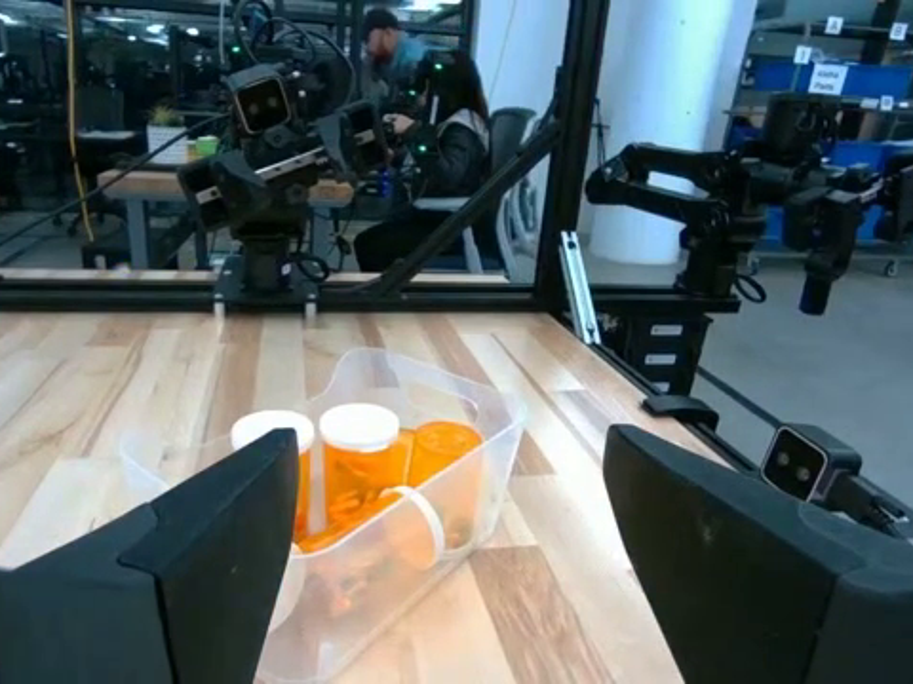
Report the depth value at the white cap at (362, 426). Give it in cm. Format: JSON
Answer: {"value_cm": 36.0}
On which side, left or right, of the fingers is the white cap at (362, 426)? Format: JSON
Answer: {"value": "left"}
